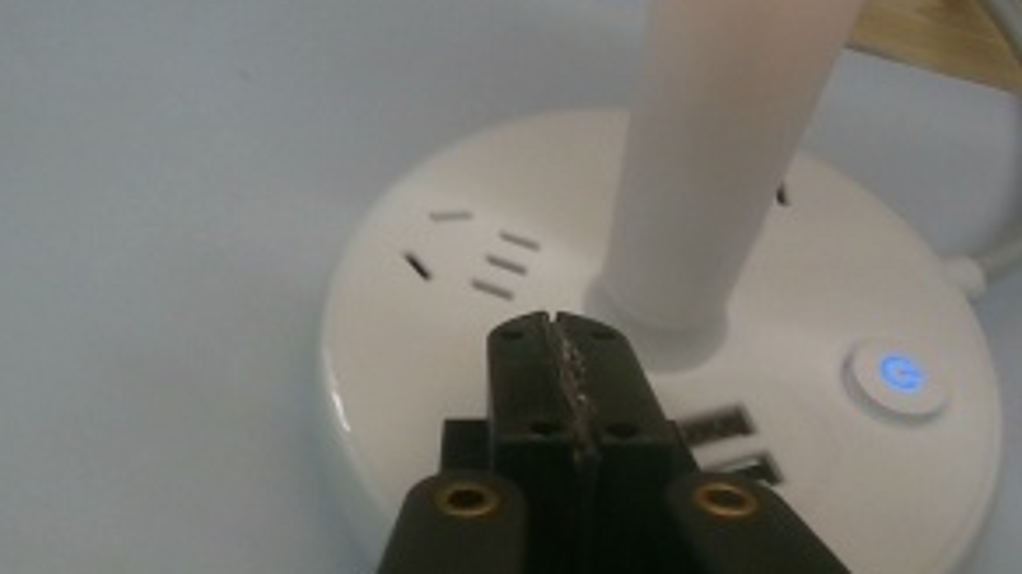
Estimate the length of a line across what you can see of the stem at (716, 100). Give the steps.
Physical size ≈ 2.0 cm
Opposite edges: (646, 70), (801, 137)
Size in pixels = √((801 − 646)² + (137 − 70)²) = 169 px
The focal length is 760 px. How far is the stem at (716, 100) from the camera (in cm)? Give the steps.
Distance = focal length × physical size / size in pixels = 760 × 2.0 / 169 = 9.0 cm
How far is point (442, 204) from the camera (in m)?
0.146
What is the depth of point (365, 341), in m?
0.128
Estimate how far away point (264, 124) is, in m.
0.202
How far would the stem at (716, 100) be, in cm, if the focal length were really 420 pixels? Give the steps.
Distance = focal length × physical size / size in pixels = 420 × 2.0 / 169 = 5.0 cm
